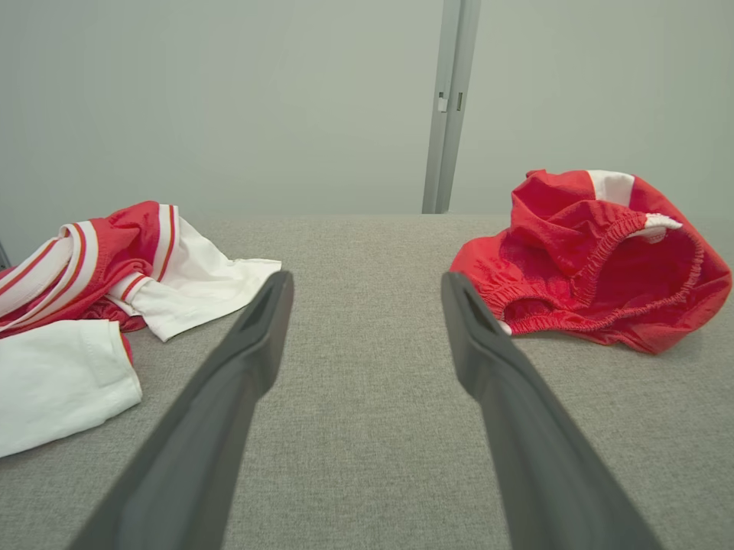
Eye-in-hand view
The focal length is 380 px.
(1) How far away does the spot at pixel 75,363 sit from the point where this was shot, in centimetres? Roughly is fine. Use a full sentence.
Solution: From where the picture was taken, the spot at pixel 75,363 is about 22 cm away.
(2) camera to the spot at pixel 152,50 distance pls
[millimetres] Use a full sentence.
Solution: Along the camera's viewing axis, the spot at pixel 152,50 is 645 mm out.
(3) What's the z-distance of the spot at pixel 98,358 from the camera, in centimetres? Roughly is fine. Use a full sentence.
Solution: The distance between the lens and the spot at pixel 98,358 is 23 cm.
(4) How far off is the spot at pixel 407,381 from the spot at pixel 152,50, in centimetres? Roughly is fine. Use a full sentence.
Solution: A string stretched from the spot at pixel 152,50 to the spot at pixel 407,381 would measure 74 cm.
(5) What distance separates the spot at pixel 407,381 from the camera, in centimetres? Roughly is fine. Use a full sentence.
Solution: From the lens, the spot at pixel 407,381 is about 26 cm away.
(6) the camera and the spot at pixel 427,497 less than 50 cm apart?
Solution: yes
